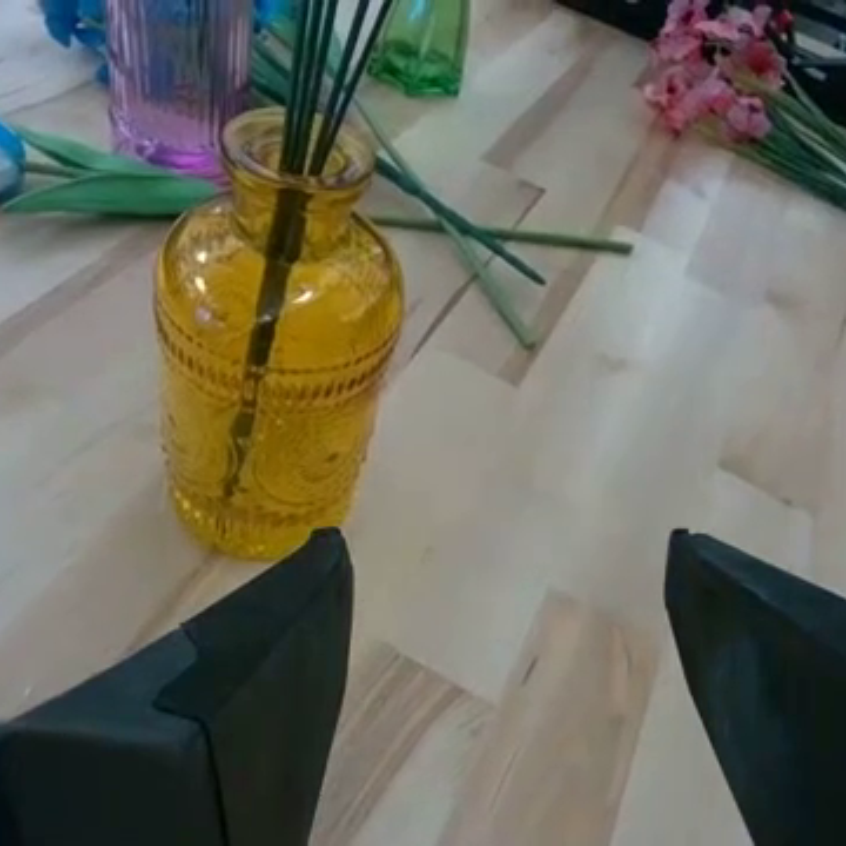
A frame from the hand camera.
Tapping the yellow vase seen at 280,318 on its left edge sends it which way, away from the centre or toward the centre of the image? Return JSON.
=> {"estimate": "toward the centre"}
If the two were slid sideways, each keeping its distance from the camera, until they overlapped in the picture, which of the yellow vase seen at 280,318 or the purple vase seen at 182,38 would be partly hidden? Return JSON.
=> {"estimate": "the purple vase"}
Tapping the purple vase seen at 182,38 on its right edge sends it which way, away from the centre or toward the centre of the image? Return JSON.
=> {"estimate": "away from the centre"}
